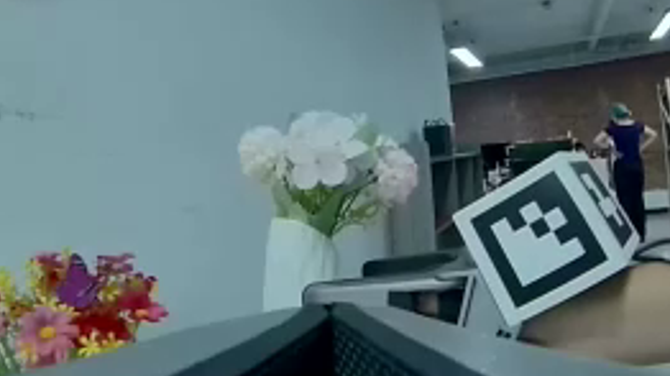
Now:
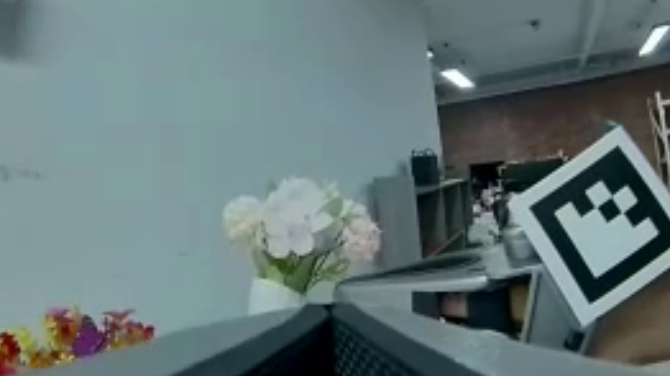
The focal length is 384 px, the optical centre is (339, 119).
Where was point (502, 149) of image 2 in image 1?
[510, 130]
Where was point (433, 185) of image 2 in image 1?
[446, 155]
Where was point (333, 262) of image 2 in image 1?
[364, 202]
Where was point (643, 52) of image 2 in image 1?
[654, 37]
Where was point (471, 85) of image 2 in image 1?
[480, 65]
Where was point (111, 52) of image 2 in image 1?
out of view
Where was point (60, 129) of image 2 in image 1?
[59, 68]
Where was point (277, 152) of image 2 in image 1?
[289, 110]
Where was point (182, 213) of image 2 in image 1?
[189, 167]
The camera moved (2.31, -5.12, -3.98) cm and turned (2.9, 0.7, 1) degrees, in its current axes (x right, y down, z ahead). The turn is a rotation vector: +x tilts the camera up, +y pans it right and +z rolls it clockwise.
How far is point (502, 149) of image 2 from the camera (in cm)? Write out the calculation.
Same point in image 1: (510, 130)
Lens distortion: too large to triangulate
Estimated depth ≈ 470.6 cm
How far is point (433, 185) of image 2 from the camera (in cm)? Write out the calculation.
Same point in image 1: (446, 155)
Lens distortion: small
Without the rotation = (446, 155) rotated by (-2.9, -0.7, -1) degrees = (442, 173)
Parallax in y = 173 − 185 = -12 px
Pixels from centre = 173 − 119 = 54 px
Depth = (focal length × move down − pixels from centre × move ahead) / parallax = (384 × (-5.12) − 54 × (-3.98)) / (-12) = (-1966.08 − (-214.92)) / (-12) = -1751.16 / (-12) = 145.9 cm
